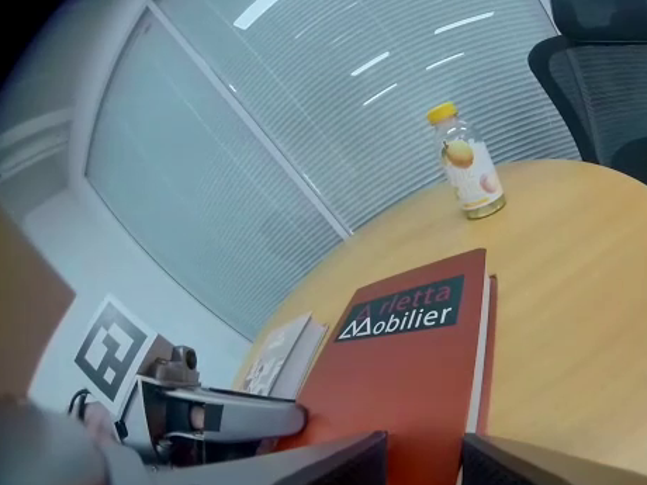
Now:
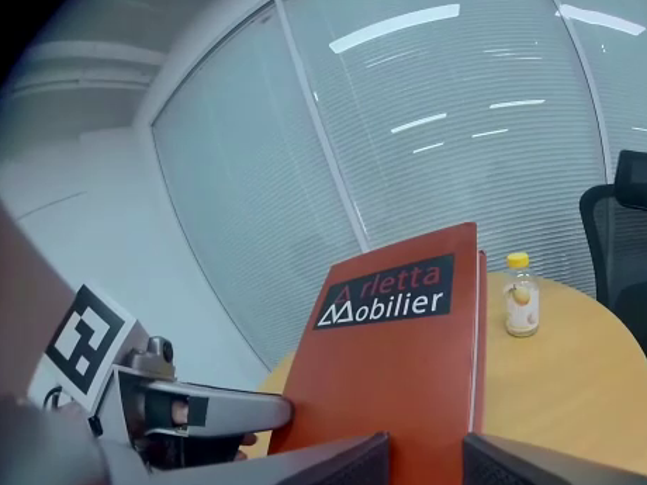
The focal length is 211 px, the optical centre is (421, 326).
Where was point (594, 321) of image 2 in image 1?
[582, 176]
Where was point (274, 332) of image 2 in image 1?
[265, 319]
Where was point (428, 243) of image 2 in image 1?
moved
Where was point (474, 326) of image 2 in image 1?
moved
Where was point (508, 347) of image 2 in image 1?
[468, 233]
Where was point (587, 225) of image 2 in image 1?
[546, 85]
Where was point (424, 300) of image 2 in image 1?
moved
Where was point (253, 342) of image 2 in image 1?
[251, 336]
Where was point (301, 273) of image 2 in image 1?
[265, 250]
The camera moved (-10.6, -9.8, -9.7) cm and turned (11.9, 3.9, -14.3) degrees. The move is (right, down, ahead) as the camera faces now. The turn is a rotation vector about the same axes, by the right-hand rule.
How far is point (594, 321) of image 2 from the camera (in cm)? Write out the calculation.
Match in image 1: (582, 176)
Lens distortion: too large to triangulate
Depth by eye ≈ 38.8 cm
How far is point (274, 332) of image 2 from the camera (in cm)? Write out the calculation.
Match in image 1: (265, 319)
Lens distortion: too large to triangulate
Depth by eye ≈ 116.3 cm
